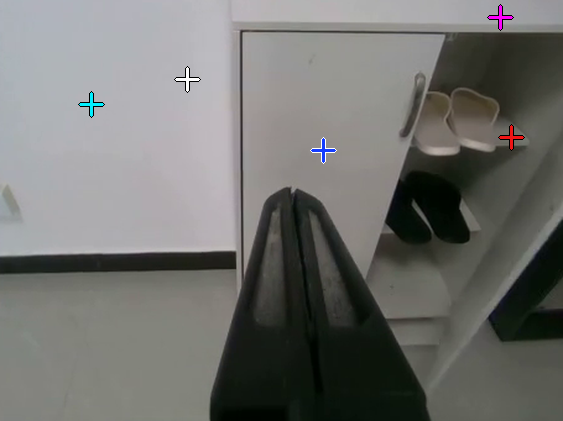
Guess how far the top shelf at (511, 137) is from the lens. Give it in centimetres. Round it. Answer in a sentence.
From where the picture was taken, the top shelf at (511, 137) is about 67 cm away.

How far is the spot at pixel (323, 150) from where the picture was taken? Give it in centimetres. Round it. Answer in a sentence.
In camera coordinates, the spot at pixel (323, 150) has a depth of 54 cm.

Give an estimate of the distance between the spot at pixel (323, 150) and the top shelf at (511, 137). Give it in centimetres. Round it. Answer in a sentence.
The top shelf at (511, 137) lies at a distance from the spot at pixel (323, 150) of about 34 cm.

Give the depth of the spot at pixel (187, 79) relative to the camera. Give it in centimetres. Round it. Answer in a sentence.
The spot at pixel (187, 79) is at a depth of 73 cm.

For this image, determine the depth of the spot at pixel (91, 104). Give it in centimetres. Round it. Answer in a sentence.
The spot at pixel (91, 104) lies at roughly 74 cm from the camera.

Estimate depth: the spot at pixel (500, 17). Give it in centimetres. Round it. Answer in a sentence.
Measured from the camera, the spot at pixel (500, 17) is 47 cm away.

